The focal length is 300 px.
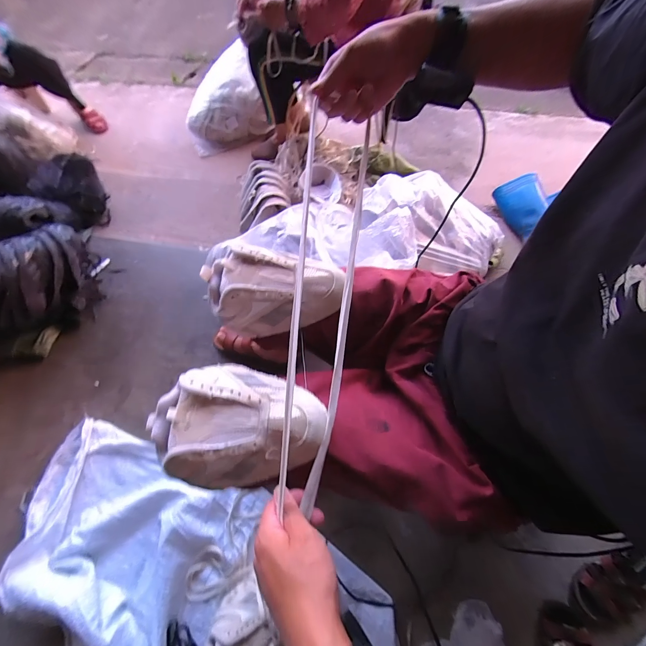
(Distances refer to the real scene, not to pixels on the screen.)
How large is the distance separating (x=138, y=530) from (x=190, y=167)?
137.1cm

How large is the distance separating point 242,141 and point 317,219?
0.829 m

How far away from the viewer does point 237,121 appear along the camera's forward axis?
141.5 centimetres

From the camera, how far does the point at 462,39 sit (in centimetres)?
33.2

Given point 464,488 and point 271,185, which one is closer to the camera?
point 464,488

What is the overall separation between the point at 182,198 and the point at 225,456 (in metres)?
1.236

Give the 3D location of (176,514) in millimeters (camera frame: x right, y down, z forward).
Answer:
(-340, 445, 700)

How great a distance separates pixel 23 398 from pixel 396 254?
1.109 meters

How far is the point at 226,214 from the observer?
124.5 centimetres

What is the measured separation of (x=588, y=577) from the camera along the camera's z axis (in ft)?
2.057

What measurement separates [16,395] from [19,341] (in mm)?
174

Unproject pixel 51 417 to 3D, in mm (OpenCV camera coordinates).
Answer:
(-765, 267, 843)

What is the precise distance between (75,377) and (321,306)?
0.890m

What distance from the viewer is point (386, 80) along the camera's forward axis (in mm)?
351

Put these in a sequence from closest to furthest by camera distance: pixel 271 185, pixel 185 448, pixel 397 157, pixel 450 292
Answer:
pixel 185 448
pixel 450 292
pixel 271 185
pixel 397 157

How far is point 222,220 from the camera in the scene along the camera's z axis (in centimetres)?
122.4

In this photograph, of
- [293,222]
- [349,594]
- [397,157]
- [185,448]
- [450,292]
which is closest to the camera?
[185,448]

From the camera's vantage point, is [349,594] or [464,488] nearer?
[464,488]

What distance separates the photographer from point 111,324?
985 millimetres

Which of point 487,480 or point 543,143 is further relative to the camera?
point 543,143

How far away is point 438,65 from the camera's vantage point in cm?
33.3

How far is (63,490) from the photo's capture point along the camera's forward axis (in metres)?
0.738

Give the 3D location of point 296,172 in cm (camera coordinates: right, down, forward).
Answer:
(-11.7, -65.4, 129.3)
